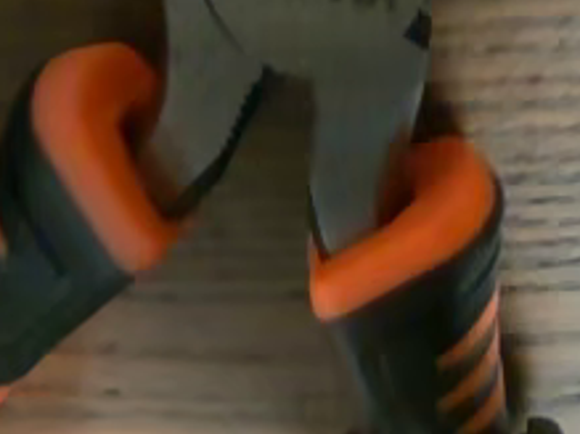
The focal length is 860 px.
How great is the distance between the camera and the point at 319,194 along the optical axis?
79mm

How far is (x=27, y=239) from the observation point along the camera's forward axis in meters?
0.08

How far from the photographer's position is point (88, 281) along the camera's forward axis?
0.08 metres

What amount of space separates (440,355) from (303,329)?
2.2cm

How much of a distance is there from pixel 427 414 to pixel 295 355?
23 mm

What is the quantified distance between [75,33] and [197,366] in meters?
0.04

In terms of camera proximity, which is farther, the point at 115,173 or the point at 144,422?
the point at 144,422

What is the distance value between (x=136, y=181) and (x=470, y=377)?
0.04 m

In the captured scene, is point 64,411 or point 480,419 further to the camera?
point 64,411

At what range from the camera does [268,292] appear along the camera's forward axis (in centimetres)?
9.6

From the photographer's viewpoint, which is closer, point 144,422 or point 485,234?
point 485,234

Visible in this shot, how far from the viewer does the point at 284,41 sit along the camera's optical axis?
0.239 ft

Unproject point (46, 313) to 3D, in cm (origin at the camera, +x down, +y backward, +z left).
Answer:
(0.9, -8.6, 2.2)

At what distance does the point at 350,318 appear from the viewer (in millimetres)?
79

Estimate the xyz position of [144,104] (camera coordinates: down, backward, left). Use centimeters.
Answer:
(-1.0, -8.2, 1.3)

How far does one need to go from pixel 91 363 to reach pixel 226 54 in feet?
0.15

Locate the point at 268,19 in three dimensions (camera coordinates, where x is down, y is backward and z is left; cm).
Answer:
(-1.6, -7.2, 0.2)

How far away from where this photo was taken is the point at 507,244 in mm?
87

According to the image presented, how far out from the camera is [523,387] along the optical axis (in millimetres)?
97

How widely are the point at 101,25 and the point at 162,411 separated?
4.8 centimetres

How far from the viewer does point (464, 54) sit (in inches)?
3.02
